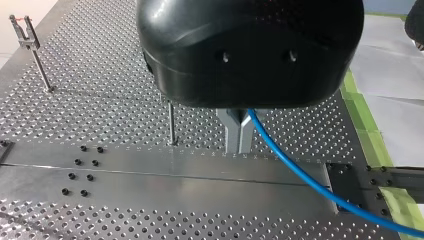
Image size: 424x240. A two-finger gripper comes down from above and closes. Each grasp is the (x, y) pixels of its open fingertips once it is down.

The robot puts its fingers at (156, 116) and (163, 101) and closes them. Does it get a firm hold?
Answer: No

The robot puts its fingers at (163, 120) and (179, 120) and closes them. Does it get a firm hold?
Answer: Yes

